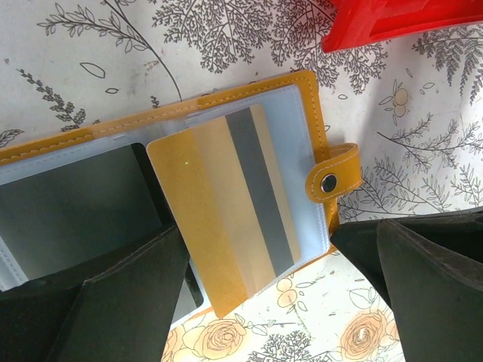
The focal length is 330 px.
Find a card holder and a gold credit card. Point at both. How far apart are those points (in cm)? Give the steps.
Card holder: pixel (78, 192), depth ≈ 11.6 cm
Gold credit card: pixel (216, 167), depth ≈ 13.3 cm
Offset across the image ≈ 4.7 cm
Depth offset = 13.3 − 11.6 = 1.7 cm
Straight-line distance = √(offset across the image² + depth offset²) = √(4.7² + 1.7²) = 5.0 cm
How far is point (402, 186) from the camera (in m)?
0.207
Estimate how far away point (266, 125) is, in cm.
14.5
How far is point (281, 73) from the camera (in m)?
0.153
